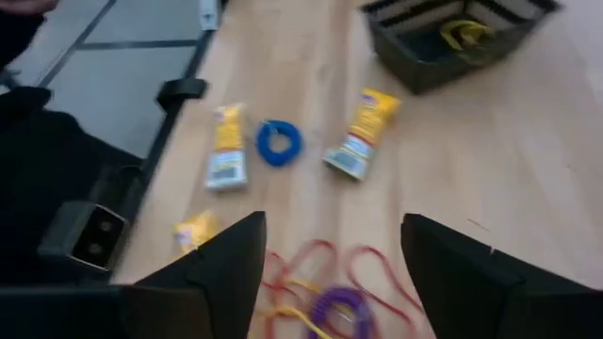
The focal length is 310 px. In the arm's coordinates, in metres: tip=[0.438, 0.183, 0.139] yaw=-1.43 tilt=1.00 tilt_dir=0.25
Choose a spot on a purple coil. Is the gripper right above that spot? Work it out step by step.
Purple coil: at (342, 296)
Where the gripper would land: (348, 302)
Error right in the image ≈ -0.004 m
Error up in the image ≈ 0.005 m
Image right, in the arm's axes = (cos(yaw), sin(yaw)) = (cos(-1.43), sin(-1.43)) = (0.140, -0.990)
Image up, in the arm's axes = (-sin(yaw), cos(yaw)) = (0.990, 0.140)
Move = error right × image right + error up × image up = -0.004 × (0.140, -0.990) + 0.005 × (0.990, 0.140) = (0.004, 0.005) m
New position = tip + move = (0.438, 0.183) + (0.004, 0.005) = (0.442, 0.188) m
Length of the move = √(0.004² + 0.005²) = 0.006 m
Lined up (within 0.02 m)? 0.006 < 0.02, so yes
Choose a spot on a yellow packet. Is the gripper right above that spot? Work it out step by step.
Yellow packet: at (349, 158)
Where the gripper would land: (348, 302)
Error right in the image ≈ 0.010 m
Error up in the image ≈ 0.106 m
Image right, in the arm's axes = (cos(yaw), sin(yaw)) = (cos(-1.43), sin(-1.43)) = (0.140, -0.990)
Image up, in the arm's axes = (-sin(yaw), cos(yaw)) = (0.990, 0.140)
Move = error right × image right + error up × image up = 0.010 × (0.140, -0.990) + 0.106 × (0.990, 0.140) = (0.106, 0.005) m
New position = tip + move = (0.438, 0.183) + (0.106, 0.005) = (0.544, 0.188) m
Length of the move = √(0.106² + 0.005²) = 0.106 m
Lined up (within 0.02 m)? 0.106 ≥ 0.02, so no
